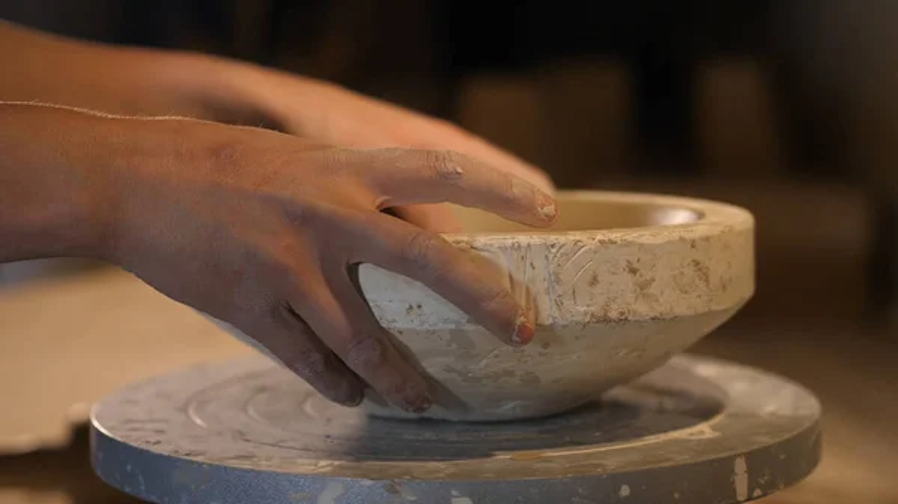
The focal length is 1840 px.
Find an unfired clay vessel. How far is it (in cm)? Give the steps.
Pixel: (575, 299)
Endpoints: (238, 335), (750, 241)
Size in the image = √((750 − 238)² + (335 − 241)²) = 521 px
Actual size ≈ 21.5 cm
Distance from the camera = focal length × actual size ÷ size in the image = 1840 × 21.5 ÷ 521 = 75.9 cm
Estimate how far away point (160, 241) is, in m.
0.727
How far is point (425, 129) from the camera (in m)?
0.991
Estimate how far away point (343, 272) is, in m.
0.732
